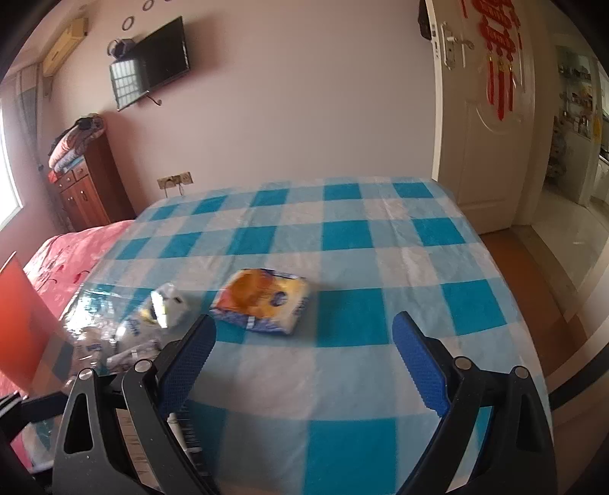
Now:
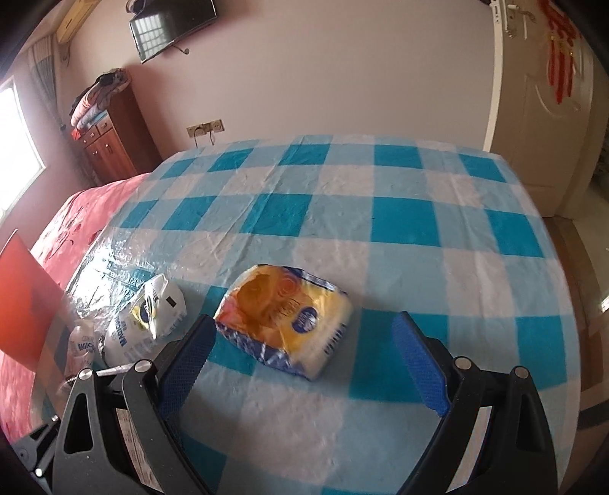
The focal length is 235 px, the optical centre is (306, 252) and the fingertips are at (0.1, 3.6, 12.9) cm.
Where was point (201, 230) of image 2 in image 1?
[193, 256]
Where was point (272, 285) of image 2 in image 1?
[253, 280]
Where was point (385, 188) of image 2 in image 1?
[331, 216]
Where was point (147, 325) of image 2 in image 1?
[156, 321]
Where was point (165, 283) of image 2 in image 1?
[171, 287]
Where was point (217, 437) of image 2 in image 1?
[218, 396]
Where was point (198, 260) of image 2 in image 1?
[194, 276]
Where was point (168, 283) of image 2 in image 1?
[174, 288]
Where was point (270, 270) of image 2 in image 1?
[252, 271]
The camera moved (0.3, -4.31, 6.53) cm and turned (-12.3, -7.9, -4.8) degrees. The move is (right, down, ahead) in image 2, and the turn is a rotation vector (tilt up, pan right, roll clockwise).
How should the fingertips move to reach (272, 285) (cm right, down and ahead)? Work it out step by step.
Match in image 1: (253, 280)
Lens distortion: small
Corrected for the turn = (253, 280) rotated by (12.3, 7.9, 4.8) degrees = (286, 226)
Shift in y = 226 − 285 = -59 px
Pixels from centre = 226 − 252 = -26 px
Depth = (focal length × move down − pixels from centre × move ahead) / shift = (235 × (-4.31) − (-26) × 6.53) / (-59) = (-1012.85 − (-169.78)) / (-59) = -843.07 / (-59) = 14.3 cm
Right of the camera = (x − centre x) × depth / focal length = (272 − 306) × 14.3 / 235 = -2.1 cm
Down from the camera = (y − centre y) × depth / focal length = (285 − 252) × 14.3 / 235 = 2.0 cm
Offset = (right, down, depth) − fingertips = (-2.1, 2.0, 14.3) − (0.1, 3.6, 12.9) = (-2.2, -1.6, 1.4) cm
Would the fingertips close on that exact spot? no
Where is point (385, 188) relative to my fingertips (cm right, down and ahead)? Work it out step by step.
Match in image 1: (331, 216)
Lens distortion: too large to triangulate
Depth ≈ 20.9 cm
Right of the camera ≈ 7.4 cm
Down from the camera ≈ -6.0 cm
Offset = (right, down, depth) − fingertips = (7.4, -6.0, 20.9) − (0.1, 3.6, 12.9) = (7.3, -9.6, 8.0) cm
Would the fingertips close on that exact spot? no
